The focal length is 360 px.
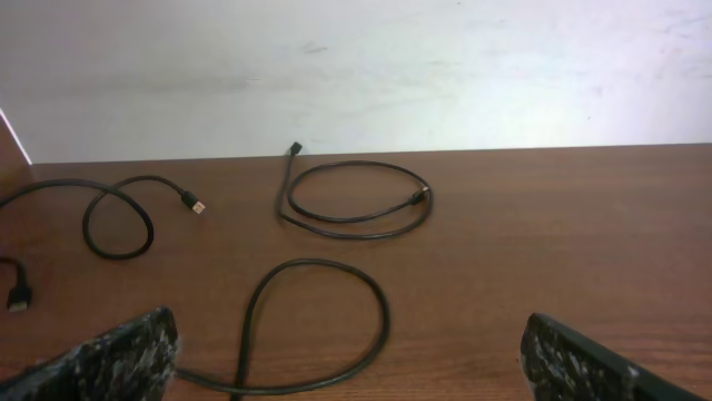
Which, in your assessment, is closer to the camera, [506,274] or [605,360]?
[605,360]

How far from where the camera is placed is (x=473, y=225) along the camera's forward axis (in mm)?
431

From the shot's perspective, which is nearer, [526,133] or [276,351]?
[276,351]

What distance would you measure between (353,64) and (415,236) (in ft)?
0.973

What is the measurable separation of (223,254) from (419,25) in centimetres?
41.9

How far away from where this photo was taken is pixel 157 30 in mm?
527

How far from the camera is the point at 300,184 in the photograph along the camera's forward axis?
0.534m

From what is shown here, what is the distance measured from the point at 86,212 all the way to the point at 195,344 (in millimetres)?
299

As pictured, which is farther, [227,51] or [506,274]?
[227,51]

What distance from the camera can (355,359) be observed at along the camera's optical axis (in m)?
0.279

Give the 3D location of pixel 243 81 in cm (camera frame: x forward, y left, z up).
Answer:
(56.5, 17.9, 18.7)

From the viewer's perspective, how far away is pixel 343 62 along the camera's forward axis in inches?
21.78

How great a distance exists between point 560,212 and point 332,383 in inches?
13.85

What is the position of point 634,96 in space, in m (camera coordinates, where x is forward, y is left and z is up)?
(0.584, -0.454, 0.171)

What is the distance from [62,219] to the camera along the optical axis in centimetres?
46.5

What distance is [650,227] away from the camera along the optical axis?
416mm

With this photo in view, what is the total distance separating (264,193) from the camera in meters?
0.513

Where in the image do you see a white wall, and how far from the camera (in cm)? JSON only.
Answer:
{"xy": [446, 67], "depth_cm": 55.8}
